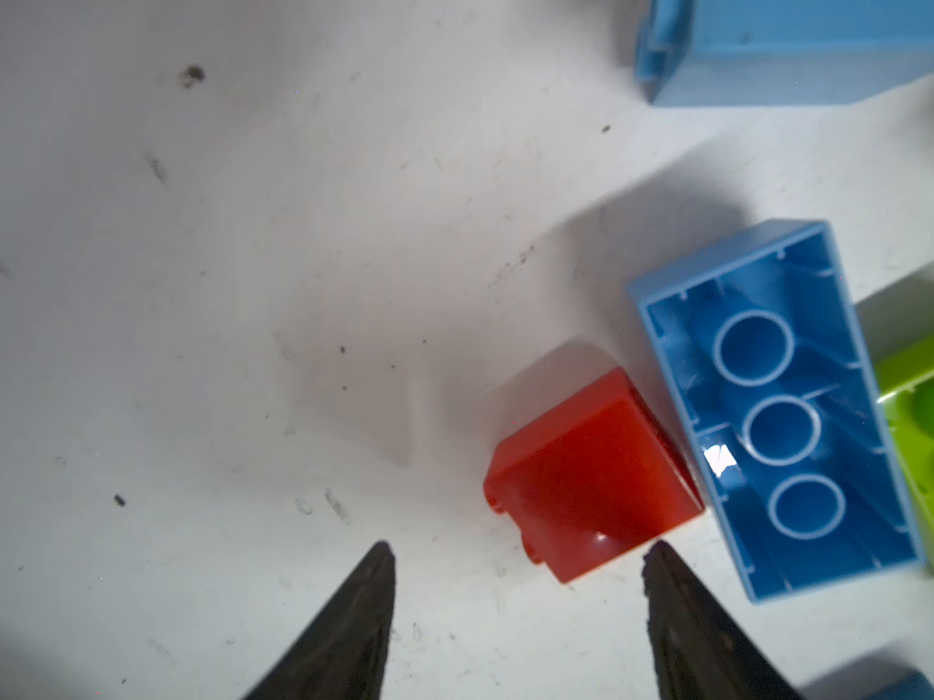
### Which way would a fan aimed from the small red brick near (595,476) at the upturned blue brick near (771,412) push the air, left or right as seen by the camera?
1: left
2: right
2

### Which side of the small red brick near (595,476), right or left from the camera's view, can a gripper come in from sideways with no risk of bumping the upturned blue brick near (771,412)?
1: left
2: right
1

